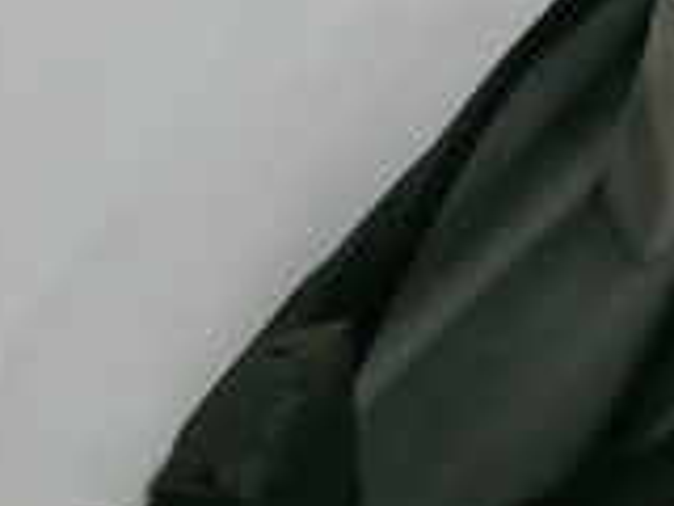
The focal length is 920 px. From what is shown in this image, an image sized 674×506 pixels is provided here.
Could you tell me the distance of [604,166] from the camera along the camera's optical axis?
0.208m

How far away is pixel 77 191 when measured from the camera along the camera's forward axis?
0.240m

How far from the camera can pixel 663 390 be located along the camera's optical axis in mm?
192

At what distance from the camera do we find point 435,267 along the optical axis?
0.668 ft

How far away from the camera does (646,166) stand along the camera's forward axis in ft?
0.565

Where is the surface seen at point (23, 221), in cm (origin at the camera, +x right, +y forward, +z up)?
(-7.3, 24.0, 0.7)

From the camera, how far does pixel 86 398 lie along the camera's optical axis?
21.9cm

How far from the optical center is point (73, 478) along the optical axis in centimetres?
21.3

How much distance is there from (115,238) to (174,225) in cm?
1.4

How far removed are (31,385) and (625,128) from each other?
0.472ft

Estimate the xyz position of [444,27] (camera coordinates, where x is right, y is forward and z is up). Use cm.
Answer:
(2.8, 23.8, 5.7)

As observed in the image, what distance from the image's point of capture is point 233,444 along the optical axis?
78 millimetres

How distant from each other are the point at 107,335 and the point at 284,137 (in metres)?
0.063

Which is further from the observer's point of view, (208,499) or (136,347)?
(136,347)

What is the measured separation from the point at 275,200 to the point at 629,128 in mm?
91

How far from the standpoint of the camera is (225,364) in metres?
0.216

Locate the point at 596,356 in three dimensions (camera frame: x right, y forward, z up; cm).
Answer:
(5.8, 19.8, -2.3)

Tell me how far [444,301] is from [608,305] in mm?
37

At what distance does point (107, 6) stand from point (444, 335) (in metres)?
0.126
